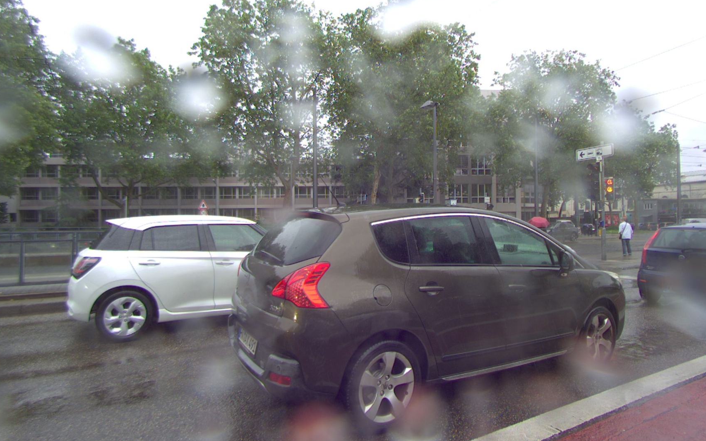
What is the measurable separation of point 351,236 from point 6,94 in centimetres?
3403

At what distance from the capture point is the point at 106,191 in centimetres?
5942

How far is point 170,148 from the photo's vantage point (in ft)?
164

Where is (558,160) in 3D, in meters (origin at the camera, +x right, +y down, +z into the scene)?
(22.57, -6.29, 44.00)

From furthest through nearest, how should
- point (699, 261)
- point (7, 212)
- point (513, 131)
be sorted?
point (7, 212) > point (513, 131) > point (699, 261)

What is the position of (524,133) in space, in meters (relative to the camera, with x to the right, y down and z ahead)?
(18.69, -9.10, 43.83)

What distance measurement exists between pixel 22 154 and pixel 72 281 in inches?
1083

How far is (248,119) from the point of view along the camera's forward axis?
32.5 metres

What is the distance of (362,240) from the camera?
290cm

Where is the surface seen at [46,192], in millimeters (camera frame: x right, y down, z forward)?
(-43591, -3873, 59027)

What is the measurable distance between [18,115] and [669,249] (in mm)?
32279

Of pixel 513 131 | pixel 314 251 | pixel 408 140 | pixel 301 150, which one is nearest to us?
pixel 314 251

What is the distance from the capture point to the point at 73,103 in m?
41.6

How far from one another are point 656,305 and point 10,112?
32238 millimetres

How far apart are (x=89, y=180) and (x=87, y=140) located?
19.8m

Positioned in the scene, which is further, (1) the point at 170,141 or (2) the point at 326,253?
(1) the point at 170,141

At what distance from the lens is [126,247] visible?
5.29m

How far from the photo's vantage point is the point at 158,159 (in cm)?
4483

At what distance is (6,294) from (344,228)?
6806 millimetres

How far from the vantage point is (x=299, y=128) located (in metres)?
40.4

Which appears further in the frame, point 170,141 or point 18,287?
point 170,141

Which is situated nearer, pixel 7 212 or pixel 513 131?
pixel 513 131

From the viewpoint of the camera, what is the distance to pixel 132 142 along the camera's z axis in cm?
5088
